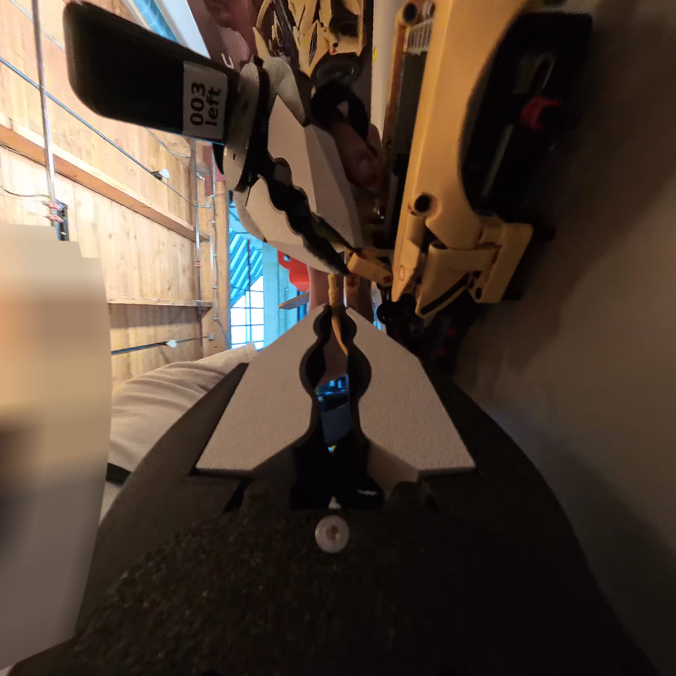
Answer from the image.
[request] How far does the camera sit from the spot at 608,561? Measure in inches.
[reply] 2.9 in or so.
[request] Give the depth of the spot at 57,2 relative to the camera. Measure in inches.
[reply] Estimated at 98.0 in.
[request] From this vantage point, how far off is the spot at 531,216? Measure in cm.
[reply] Close to 10.5 cm.
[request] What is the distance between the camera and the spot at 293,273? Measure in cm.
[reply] Somewhere near 117.7 cm.
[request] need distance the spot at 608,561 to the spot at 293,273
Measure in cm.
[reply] ~117.9 cm
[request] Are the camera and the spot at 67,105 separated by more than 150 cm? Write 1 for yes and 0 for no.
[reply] 1
